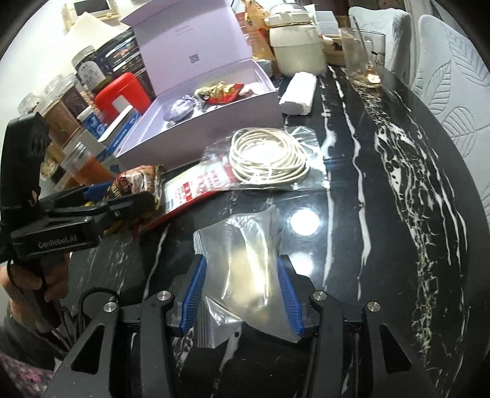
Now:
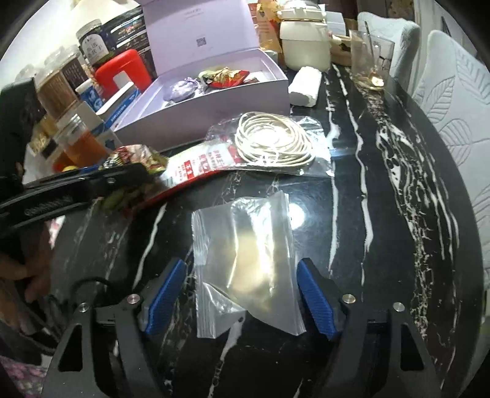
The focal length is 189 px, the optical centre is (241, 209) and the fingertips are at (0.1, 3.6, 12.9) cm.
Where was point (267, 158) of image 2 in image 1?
[259, 176]
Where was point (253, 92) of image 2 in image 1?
[247, 107]
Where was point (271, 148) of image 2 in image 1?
[264, 165]
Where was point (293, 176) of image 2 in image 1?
[287, 191]
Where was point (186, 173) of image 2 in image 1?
[185, 195]
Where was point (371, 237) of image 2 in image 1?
[369, 249]
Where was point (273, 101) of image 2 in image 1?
[266, 114]
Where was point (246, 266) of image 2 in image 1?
[241, 278]
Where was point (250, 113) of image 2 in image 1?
[243, 130]
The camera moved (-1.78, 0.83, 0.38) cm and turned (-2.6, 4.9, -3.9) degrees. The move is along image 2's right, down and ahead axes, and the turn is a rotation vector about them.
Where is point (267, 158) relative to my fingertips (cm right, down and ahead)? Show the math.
Match in image 1: (259, 176)
Lens distortion: small
Corrected for the turn = (259, 176) rotated by (2.6, -4.9, 3.9) degrees = (245, 168)
Shift in x = 245 - 267 = -22 px
Pixels from centre = 245 - 241 = 4 px
Depth = (focal length * move right - pixels from centre * move ahead) / shift = (189 * (-1.78) - 4 * 0.38) / (-22) = (-336.42 - 1.52) / (-22) = -337.94 / (-22) = 15.4 cm
Right of the camera = (x - centre x) * depth / focal length = (267 - 241) * 15.4 / 189 = 2.1 cm
Down from the camera = (y - centre y) * depth / focal length = (158 - 209) * 15.4 / 189 = -4.2 cm
Offset = (right, down, depth) - fingertips = (2.1, -4.2, 15.4) - (0.1, 3.6, 12.9) = (2.0, -7.8, 2.5) cm
If I closed now, would that point be between the fingertips? no
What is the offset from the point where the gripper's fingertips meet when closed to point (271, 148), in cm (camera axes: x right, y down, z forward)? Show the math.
Match in image 1: (264, 165)
Lens distortion: small
Corrected for the turn = (264, 165) rotated by (2.6, -4.9, 3.9) degrees = (251, 157)
Shift in x = 251 - 271 = -20 px
Pixels from centre = 251 - 241 = 10 px
Depth = (focal length * move right - pixels from centre * move ahead) / shift = (189 * (-1.78) - 10 * 0.38) / (-20) = (-336.42 - 3.8) / (-20) = -340.22 / (-20) = 17.0 cm
Right of the camera ≈ 2.9 cm
Down from the camera ≈ -5.7 cm
Offset = (right, down, depth) - fingertips = (2.9, -5.7, 17.0) - (0.1, 3.6, 12.9) = (2.8, -9.3, 4.1) cm
If I closed now, would that point be between the fingertips? no
